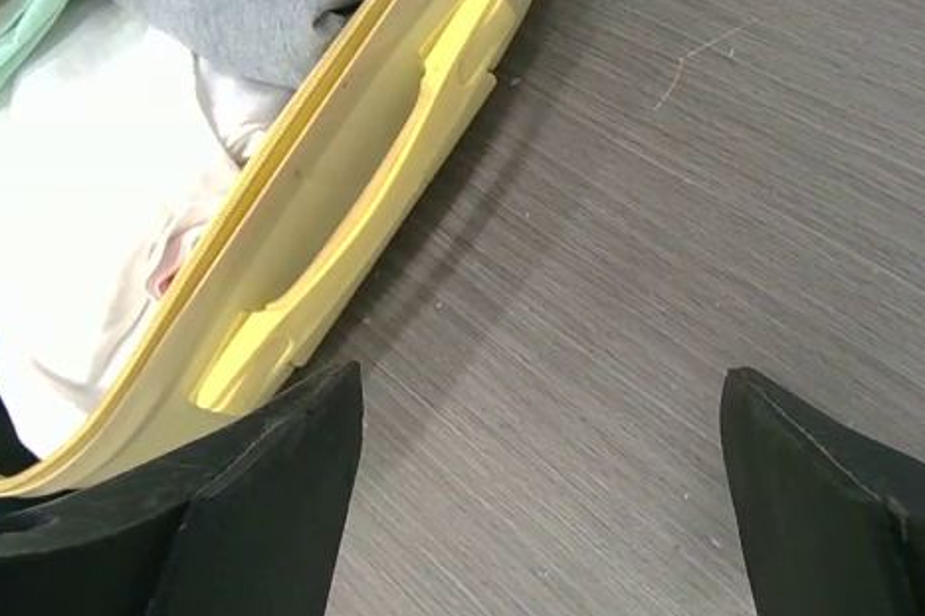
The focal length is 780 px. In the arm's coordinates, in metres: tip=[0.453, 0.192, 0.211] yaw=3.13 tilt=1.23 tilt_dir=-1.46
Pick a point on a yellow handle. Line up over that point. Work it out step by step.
Yellow handle: at (351, 234)
Going straight down, the gripper lands at: (700, 477)
Gap right in the picture ≈ -0.125 m
Gap up in the picture ≈ 0.095 m
Picture right, in the arm's axes = (cos(yaw), sin(yaw)) = (cos(3.13), sin(3.13)) = (-1.000, 0.012)
Picture up, in the arm's axes = (-sin(yaw), cos(yaw)) = (-0.012, -1.000)
Move = gap right * picture right + gap up * picture up = -0.125 * (-1.000, 0.012) + 0.095 * (-0.012, -1.000) = (0.124, -0.097) m
Target = tip + move = (0.453, 0.192) + (0.124, -0.097) = (0.577, 0.095) m
Length of the move = sqrt(0.124^2 + (-0.097)^2) = 0.157 m
Lined up to begin with (within 0.02 m)? 0.157 >= 0.02, so no
